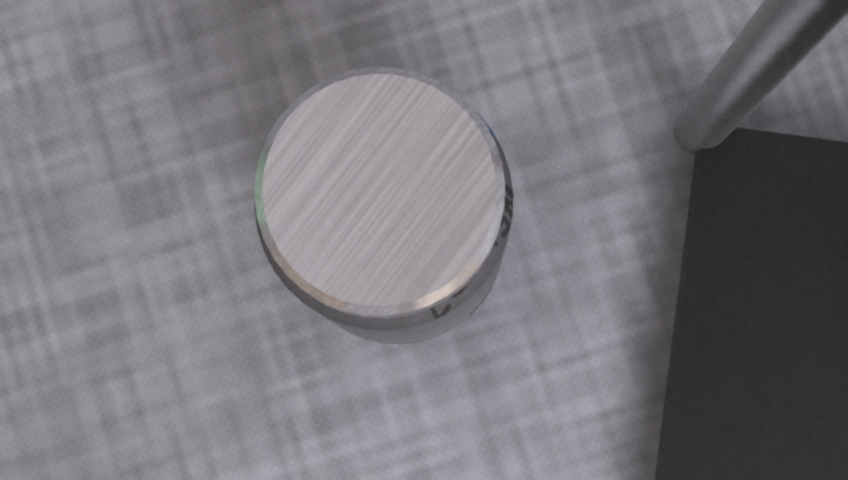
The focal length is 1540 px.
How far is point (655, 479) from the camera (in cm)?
43.7
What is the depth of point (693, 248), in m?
0.434
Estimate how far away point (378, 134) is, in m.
0.341
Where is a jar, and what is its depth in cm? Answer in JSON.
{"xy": [384, 204], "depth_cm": 33.9}
